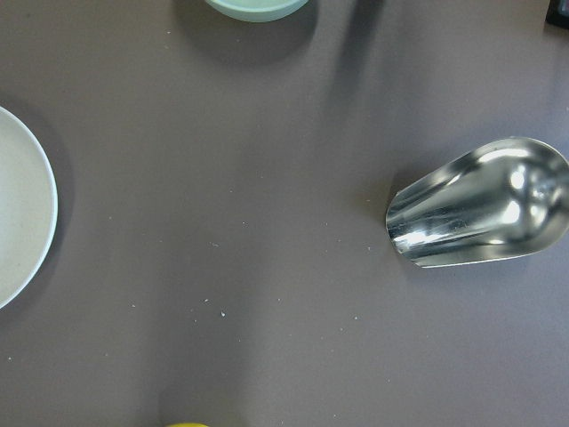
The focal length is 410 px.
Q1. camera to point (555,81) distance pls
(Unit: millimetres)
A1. roughly 385 millimetres

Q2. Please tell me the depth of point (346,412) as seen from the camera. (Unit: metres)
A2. roughly 0.367 metres

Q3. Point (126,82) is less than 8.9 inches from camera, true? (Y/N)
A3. N

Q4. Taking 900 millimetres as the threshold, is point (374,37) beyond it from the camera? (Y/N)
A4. N

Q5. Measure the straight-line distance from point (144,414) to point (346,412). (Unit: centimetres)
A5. roughly 17.9 centimetres

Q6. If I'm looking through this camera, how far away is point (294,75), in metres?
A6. roughly 0.383 metres

